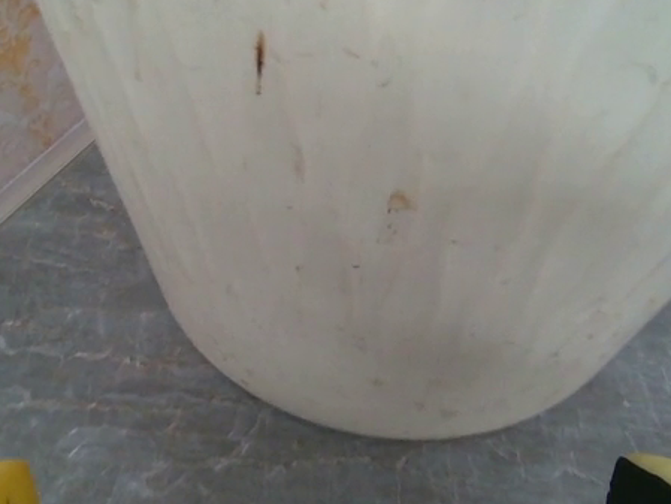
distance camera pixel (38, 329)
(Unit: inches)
9.2in.
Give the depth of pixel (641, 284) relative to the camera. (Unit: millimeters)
141mm.
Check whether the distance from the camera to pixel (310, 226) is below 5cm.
No.
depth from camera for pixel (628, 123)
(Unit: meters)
0.093m.
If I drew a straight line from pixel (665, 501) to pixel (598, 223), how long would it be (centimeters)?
5.3cm.
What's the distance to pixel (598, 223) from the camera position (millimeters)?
114mm.
